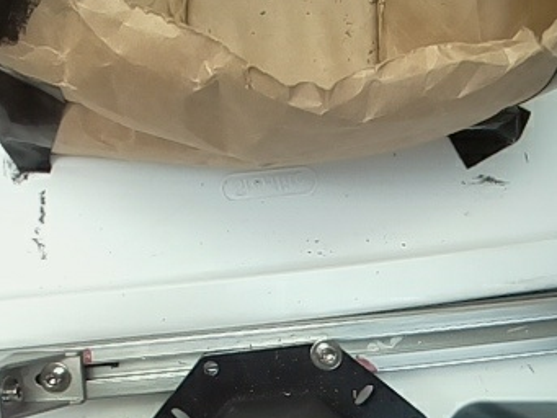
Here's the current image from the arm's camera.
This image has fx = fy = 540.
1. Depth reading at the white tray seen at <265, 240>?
Around 29.5 centimeters
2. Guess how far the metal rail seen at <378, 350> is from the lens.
Around 29.0 centimeters
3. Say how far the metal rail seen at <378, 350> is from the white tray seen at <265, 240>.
Around 8.4 centimeters
